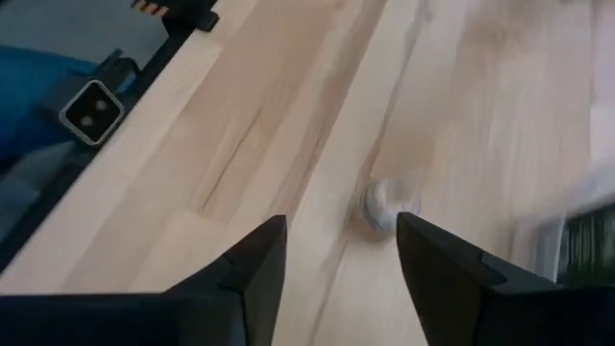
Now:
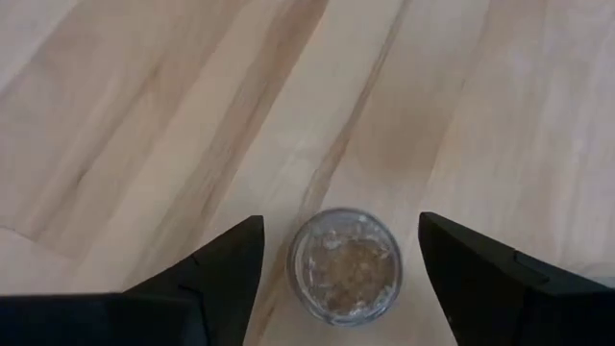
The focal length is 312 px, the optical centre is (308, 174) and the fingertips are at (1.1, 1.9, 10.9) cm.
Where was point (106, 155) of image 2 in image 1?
[235, 161]
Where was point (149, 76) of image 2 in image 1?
[256, 113]
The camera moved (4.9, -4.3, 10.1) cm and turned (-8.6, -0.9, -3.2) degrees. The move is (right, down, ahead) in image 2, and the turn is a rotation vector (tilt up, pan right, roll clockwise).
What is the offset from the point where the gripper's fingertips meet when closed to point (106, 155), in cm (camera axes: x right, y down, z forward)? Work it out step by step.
Same point in image 1: (235, 161)
Lens distortion: small
Without the rotation = (235, 161) rotated by (8.6, 0.9, 3.2) degrees = (241, 110)
Parallax in x = 241 - 106 = 135 px
Pixels from centre = 241 - 308 = -67 px
Depth = (focal length · move right - pixels from centre · move ahead) / parallax = (312 · 4.9 - (-67) · 10.1) / 135 = (1528.8 - (-676.7)) / 135 = 2205.5 / 135 = 16.3 cm
Right of the camera ≈ -10.7 cm
Down from the camera ≈ -1.0 cm
From the fingertips = (right, down, depth) - fingertips = (-10.7, -1.0, 16.3) - (1.1, 1.9, 10.9) = (-11.8, -2.9, 5.4) cm
Is that point where the fingertips would close? no
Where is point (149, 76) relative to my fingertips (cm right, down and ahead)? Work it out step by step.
Same point in image 1: (256, 113)
Lens distortion: small
Without the rotation = (256, 113) rotated by (8.6, 0.9, 3.2) degrees = (264, 60)
Parallax in x = 264 - 149 = 115 px
Pixels from centre = 264 - 308 = -44 px
Depth = (focal length · move right - pixels from centre · move ahead) / parallax = (312 · 4.9 - (-44) · 10.1) / 115 = (1528.8 - (-444.4)) / 115 = 1973.2 / 115 = 17.2 cm
Right of the camera = (x - centre x) · depth / focal length = (149 - 308) · 17.2 / 312 = -8.8 cm
Down from the camera = (y - centre y) · depth / focal length = (76 - 174) · 17.2 / 312 = -5.4 cm
From the fingertips = (right, down, depth) - fingertips = (-8.8, -5.4, 17.2) - (1.1, 1.9, 10.9) = (-9.9, -7.3, 6.3) cm
Is that point where the fingertips would close? no
